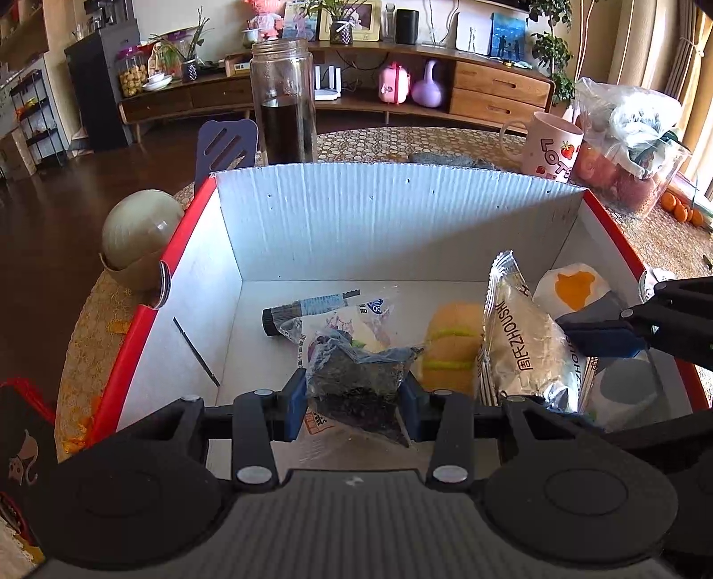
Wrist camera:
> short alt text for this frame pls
Gripper holding dark packet over open box
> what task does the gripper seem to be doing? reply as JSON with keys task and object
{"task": "picking up or placing an item at the box", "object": "small dark plastic packet"}
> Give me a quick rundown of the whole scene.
A black two-jaw gripper holds a small dark packet over an open white box with red edges, which has a few packaged items and toy-like things inside. The box sits on a patterned tablecloth with a glass jar, a mug and a plastic container of fruit behind it. Further back there's a wooden sideboard with plants and decorations.
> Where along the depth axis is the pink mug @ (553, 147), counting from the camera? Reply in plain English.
The image puts the pink mug @ (553, 147) at a depth of 0.355 m.
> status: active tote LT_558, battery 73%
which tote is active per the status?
The active tote is LT_558.
